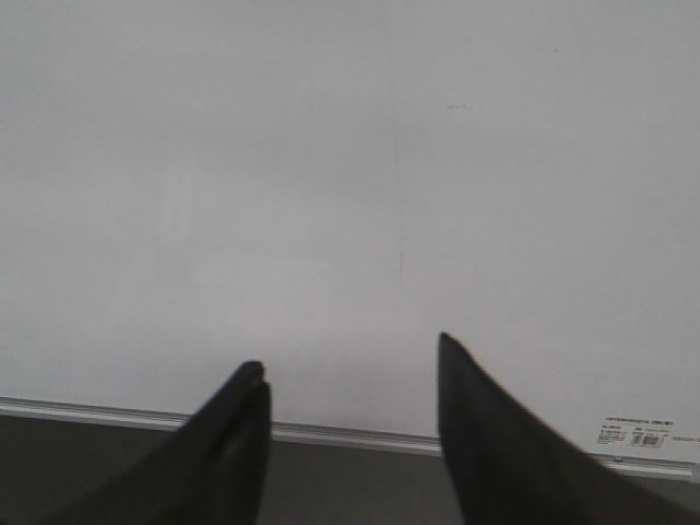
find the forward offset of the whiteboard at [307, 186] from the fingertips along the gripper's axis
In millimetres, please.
206
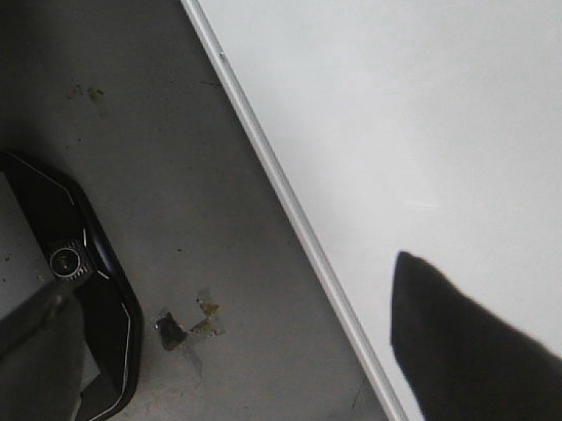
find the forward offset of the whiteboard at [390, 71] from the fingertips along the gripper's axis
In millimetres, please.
236
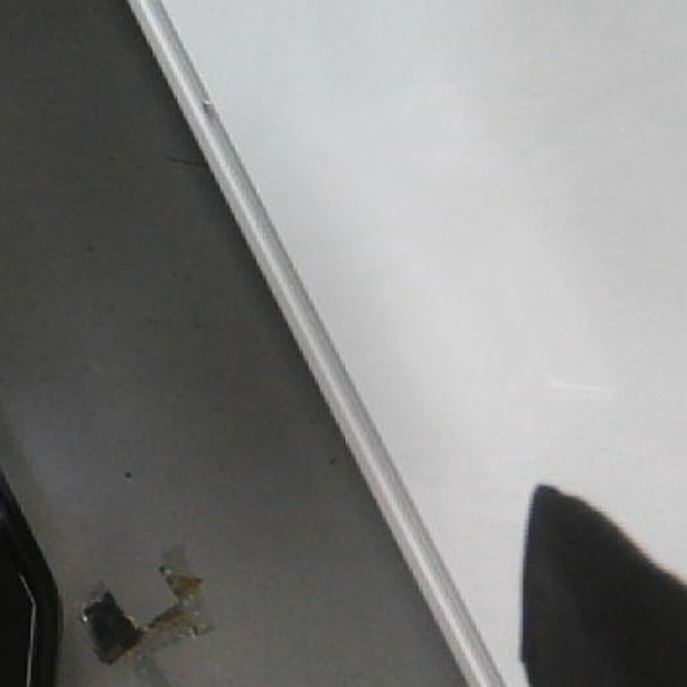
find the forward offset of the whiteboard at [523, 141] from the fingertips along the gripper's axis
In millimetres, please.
236
